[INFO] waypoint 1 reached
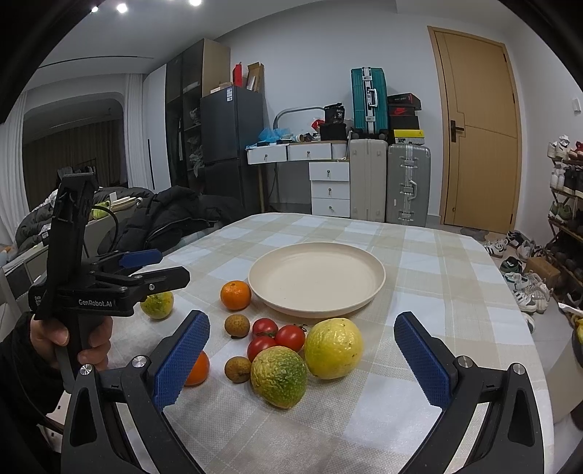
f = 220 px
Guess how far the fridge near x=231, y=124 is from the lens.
Along the camera's viewing axis, the fridge near x=231, y=124 is 1.8 m out.
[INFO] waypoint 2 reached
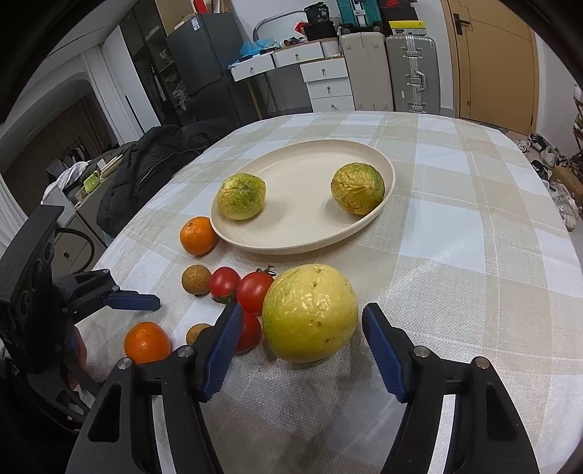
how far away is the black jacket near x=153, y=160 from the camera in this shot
The estimated depth of the black jacket near x=153, y=160 from the camera is 0.6 m.
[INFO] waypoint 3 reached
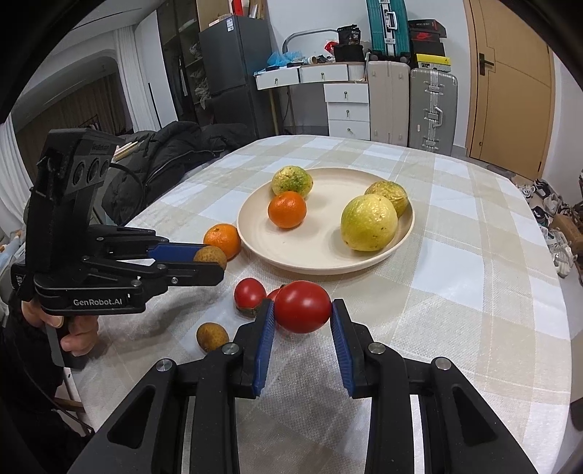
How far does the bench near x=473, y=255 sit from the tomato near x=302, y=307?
Taking depth into account, the tomato near x=302, y=307 and the bench near x=473, y=255 are 0.2 m apart.
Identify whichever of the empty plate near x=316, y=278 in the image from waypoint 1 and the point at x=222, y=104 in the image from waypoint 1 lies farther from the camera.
For the empty plate near x=316, y=278 in the image from waypoint 1 versus the point at x=222, y=104 in the image from waypoint 1, the deeper object is the point at x=222, y=104 in the image from waypoint 1.
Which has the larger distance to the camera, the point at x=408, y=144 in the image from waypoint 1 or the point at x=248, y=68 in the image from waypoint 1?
Of the point at x=408, y=144 in the image from waypoint 1 and the point at x=248, y=68 in the image from waypoint 1, the one with the larger depth is the point at x=248, y=68 in the image from waypoint 1.
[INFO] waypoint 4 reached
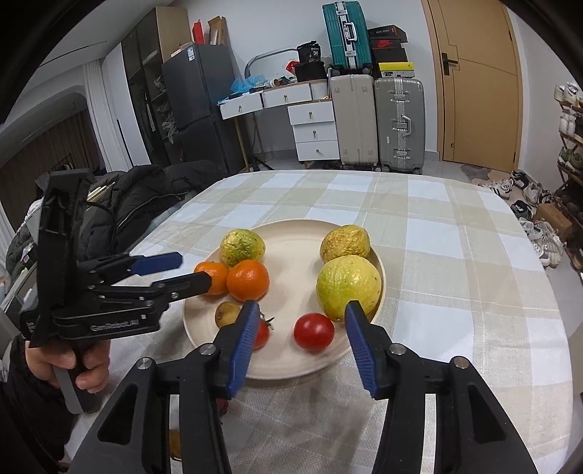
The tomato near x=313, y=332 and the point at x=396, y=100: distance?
distance from the tomato near x=313, y=332 to the point at x=396, y=100 is roughly 1.6 m
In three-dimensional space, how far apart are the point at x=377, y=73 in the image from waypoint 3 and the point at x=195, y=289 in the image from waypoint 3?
A string stretched from the point at x=377, y=73 in the image from waypoint 3 to the point at x=195, y=289 in the image from waypoint 3 would measure 1.7 m.
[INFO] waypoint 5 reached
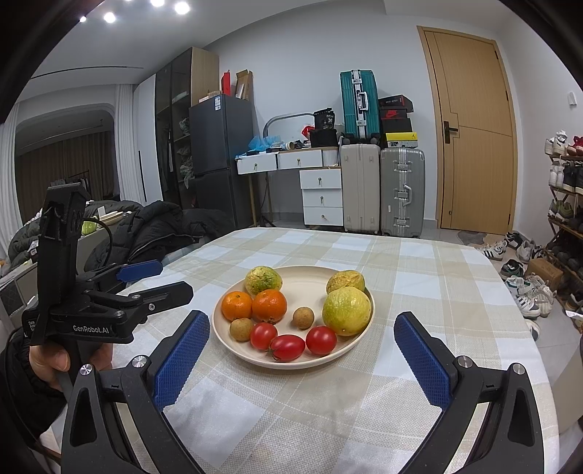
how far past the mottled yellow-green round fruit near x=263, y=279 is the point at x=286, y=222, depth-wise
Along the optical axis, the point at x=286, y=222 lies beyond the mottled yellow-green round fruit near x=263, y=279 by 2.0 m.
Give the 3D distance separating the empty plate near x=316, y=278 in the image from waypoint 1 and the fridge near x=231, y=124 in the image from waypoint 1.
In the real scene, the empty plate near x=316, y=278 in the image from waypoint 1 and the fridge near x=231, y=124 in the image from waypoint 1 are separated by 2.1 m, point to point.
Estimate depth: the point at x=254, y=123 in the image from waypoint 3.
The camera is separated from the point at x=254, y=123 in the image from waypoint 3 by 1.8 m.
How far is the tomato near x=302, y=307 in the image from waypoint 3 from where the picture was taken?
The distance between the lens and the tomato near x=302, y=307 in the image from waypoint 3 is 0.1 m.
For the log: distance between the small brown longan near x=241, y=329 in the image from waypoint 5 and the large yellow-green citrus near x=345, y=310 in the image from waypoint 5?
Measured in 3D, the distance from the small brown longan near x=241, y=329 in the image from waypoint 5 to the large yellow-green citrus near x=345, y=310 in the image from waypoint 5 is 0.1 m.
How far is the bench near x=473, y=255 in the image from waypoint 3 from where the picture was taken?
From the lens, the bench near x=473, y=255 in the image from waypoint 3 is about 0.2 m away.
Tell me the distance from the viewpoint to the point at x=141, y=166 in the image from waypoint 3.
In camera coordinates, the point at x=141, y=166 in the image from waypoint 3 has a depth of 0.6 m.
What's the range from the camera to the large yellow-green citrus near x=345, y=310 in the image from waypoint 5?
The picture puts the large yellow-green citrus near x=345, y=310 in the image from waypoint 5 at a depth of 0.2 m.
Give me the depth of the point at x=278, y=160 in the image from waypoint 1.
In camera coordinates, the point at x=278, y=160 in the image from waypoint 1 has a depth of 1.8 m.
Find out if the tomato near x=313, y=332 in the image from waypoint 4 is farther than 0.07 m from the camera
yes
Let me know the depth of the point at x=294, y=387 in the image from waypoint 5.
Measured from the camera, the point at x=294, y=387 in the image from waypoint 5 is 0.2 m away.
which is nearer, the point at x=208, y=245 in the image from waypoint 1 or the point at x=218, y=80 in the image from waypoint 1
Checking the point at x=208, y=245 in the image from waypoint 1 against the point at x=218, y=80 in the image from waypoint 1, the one with less depth is the point at x=208, y=245 in the image from waypoint 1.
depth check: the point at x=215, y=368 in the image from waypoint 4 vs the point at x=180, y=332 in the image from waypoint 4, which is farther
Between the point at x=215, y=368 in the image from waypoint 4 and the point at x=180, y=332 in the image from waypoint 4, the more distant from the lens is the point at x=180, y=332 in the image from waypoint 4.
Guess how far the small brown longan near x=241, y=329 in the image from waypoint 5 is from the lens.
The small brown longan near x=241, y=329 in the image from waypoint 5 sits 0.2 m from the camera.
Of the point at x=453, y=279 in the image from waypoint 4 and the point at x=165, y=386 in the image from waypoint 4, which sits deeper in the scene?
Of the point at x=453, y=279 in the image from waypoint 4 and the point at x=165, y=386 in the image from waypoint 4, the one farther from the camera is the point at x=453, y=279 in the image from waypoint 4.
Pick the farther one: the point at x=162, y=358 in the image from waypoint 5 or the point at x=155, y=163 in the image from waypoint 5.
Looking at the point at x=162, y=358 in the image from waypoint 5 and the point at x=155, y=163 in the image from waypoint 5, the one further back is the point at x=155, y=163 in the image from waypoint 5.
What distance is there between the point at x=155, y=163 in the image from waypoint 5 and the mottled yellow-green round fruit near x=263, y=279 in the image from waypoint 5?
A straight line from the point at x=155, y=163 in the image from waypoint 5 to the mottled yellow-green round fruit near x=263, y=279 in the image from waypoint 5 would be 3.1 m long.
